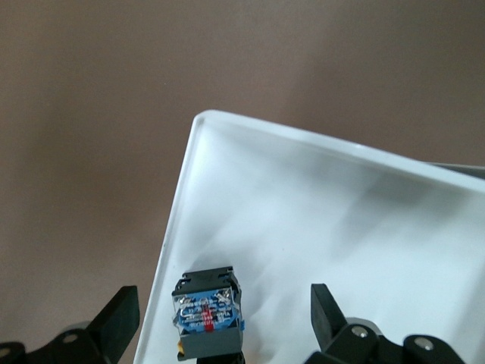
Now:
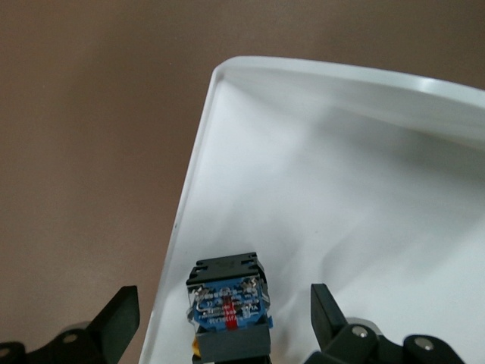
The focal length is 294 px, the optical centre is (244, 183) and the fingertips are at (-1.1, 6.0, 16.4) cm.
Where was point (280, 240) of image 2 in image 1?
[253, 256]
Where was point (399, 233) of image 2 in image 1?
[354, 249]
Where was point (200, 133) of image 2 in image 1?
[184, 168]
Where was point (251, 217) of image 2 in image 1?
[228, 237]
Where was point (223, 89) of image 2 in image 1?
[204, 131]
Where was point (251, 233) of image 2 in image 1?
[228, 251]
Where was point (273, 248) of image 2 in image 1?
[247, 263]
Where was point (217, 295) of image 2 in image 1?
[197, 304]
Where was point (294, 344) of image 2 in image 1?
[266, 343]
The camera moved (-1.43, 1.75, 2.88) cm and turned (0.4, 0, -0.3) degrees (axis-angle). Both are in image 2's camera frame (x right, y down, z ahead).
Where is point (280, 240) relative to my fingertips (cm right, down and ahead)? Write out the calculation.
In image 1: (253, 256)
Lens distortion: small
Without the rotation = (253, 256) rotated by (-0.4, 0, 0.3) degrees = (253, 258)
Disparity in x = 253 - 280 = -27 px
Pixels from centre = 253 - 244 = 9 px
Depth = (focal length × move right - pixels from centre × move ahead) / disparity = (294 × (-1.43) - 9 × 2.88) / (-27) = (-420.42 - 25.92) / (-27) = -446.34 / (-27) = 16.5 cm
Right of the camera = (x - centre x) × depth / focal length = (280 - 244) × 16.5 / 294 = 2.0 cm
Down from the camera = (y - centre y) × depth / focal length = (240 - 183) × 16.5 / 294 = 3.2 cm
Offset = (right, down, depth) - fingertips = (2.0, 3.2, 16.5) - (-1.1, 6.0, 16.4) = (3.1, -2.8, 0.1) cm
Between the fingers? no
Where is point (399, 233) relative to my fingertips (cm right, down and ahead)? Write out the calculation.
In image 1: (354, 249)
Lens distortion: small
Without the rotation = (354, 249) rotated by (-0.4, 0, 0.3) degrees = (354, 252)
Disparity in x = 354 - 399 = -45 px
Pixels from centre = 354 - 244 = 110 px
Depth = (focal length × move right - pixels from centre × move ahead) / disparity = (294 × (-1.43) - 110 × 2.88) / (-45) = (-420.42 - 316.8) / (-45) = -737.22 / (-45) = 16.4 cm
Right of the camera = (x - centre x) × depth / focal length = (399 - 244) × 16.4 / 294 = 8.6 cm
Down from the camera = (y - centre y) × depth / focal length = (233 - 183) × 16.4 / 294 = 2.8 cm
Offset = (right, down, depth) - fingertips = (8.6, 2.8, 16.4) - (-1.1, 6.0, 16.4) = (9.7, -3.2, 0.0) cm
Between the fingers? no
